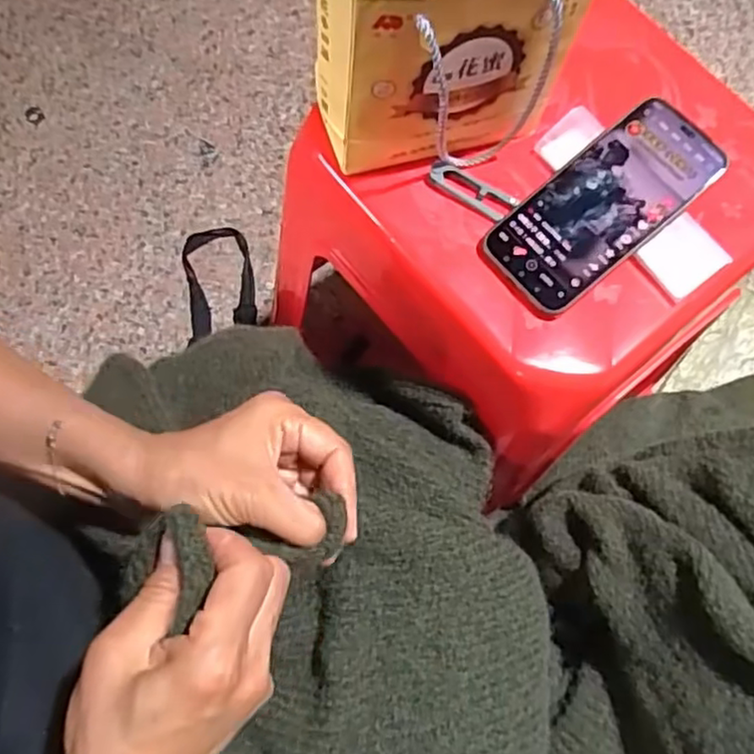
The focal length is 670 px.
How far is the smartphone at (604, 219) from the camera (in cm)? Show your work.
Edge pixels: (511, 284), (697, 126)
Physical span parallel to the image plane ≈ 16.7 cm
Span in the image = sqrt((697 - 511)^2 + (284 - 126)^2) = 244 px
Depth = focal length * physical span / span in the image = 670 * 16.7 / 244 = 45.9 cm
